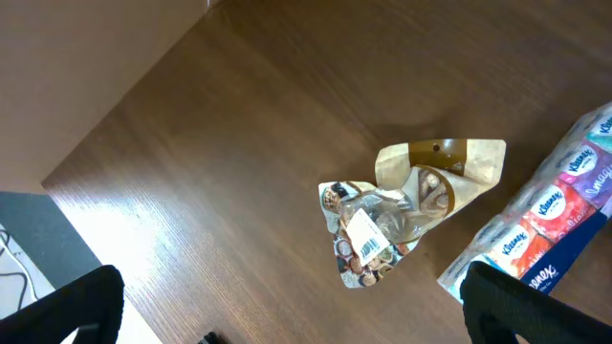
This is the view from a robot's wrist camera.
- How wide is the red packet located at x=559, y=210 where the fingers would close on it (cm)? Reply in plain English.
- To grasp the red packet located at x=559, y=210, the gripper must open about 5.5 centimeters.
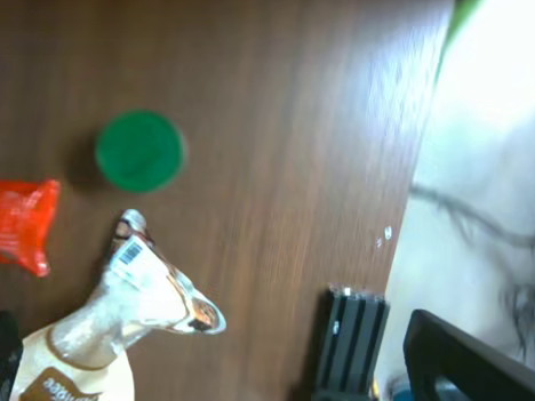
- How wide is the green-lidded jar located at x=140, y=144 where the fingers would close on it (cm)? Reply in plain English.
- To grasp the green-lidded jar located at x=140, y=144, the gripper must open about 6.6 centimeters.
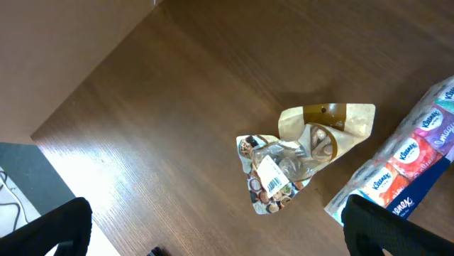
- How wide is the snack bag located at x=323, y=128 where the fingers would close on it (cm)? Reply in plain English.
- To grasp the snack bag located at x=323, y=128, the gripper must open about 10.5 centimeters.
